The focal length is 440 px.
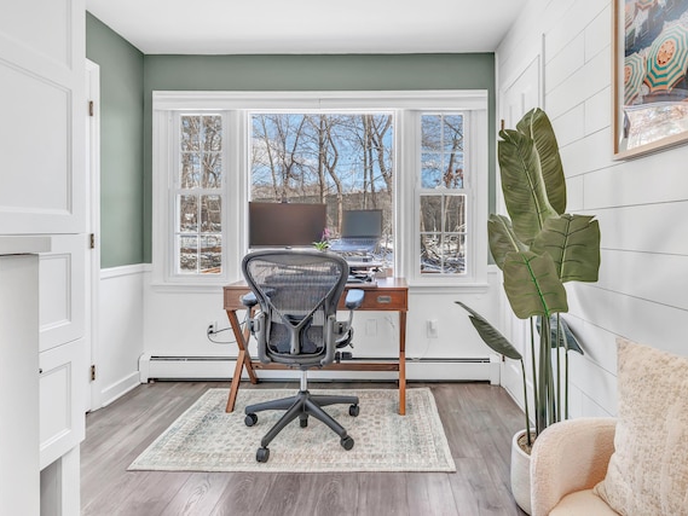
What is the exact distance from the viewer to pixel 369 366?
3009 millimetres

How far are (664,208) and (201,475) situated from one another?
2191 millimetres

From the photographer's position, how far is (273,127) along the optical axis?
3.53 meters

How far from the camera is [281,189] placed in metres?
3.54

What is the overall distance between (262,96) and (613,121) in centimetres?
249

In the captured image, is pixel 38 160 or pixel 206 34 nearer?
pixel 38 160

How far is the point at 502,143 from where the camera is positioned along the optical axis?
172 cm

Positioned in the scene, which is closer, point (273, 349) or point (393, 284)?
point (273, 349)

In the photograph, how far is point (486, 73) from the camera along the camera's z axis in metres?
3.36

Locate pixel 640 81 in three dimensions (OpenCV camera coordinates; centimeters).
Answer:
(101, -60, 149)

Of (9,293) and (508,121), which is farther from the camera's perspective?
(508,121)

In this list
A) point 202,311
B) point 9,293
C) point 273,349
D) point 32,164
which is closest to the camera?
point 9,293

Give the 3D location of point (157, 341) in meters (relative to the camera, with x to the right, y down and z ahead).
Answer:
(-1.48, 0.66, 3.45)

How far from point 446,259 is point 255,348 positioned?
1659 mm

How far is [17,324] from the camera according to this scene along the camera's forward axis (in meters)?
0.74

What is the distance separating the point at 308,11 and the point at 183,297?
2260 mm

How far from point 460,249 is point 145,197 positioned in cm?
252

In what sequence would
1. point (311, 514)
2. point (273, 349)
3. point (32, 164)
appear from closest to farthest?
point (32, 164) → point (311, 514) → point (273, 349)

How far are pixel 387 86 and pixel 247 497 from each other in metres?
2.90

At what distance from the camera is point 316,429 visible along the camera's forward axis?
252 centimetres

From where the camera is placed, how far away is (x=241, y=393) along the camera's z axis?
312 centimetres

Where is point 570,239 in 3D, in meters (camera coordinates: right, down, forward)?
(0.77, -0.06, 1.49)

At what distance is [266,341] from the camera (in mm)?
2391
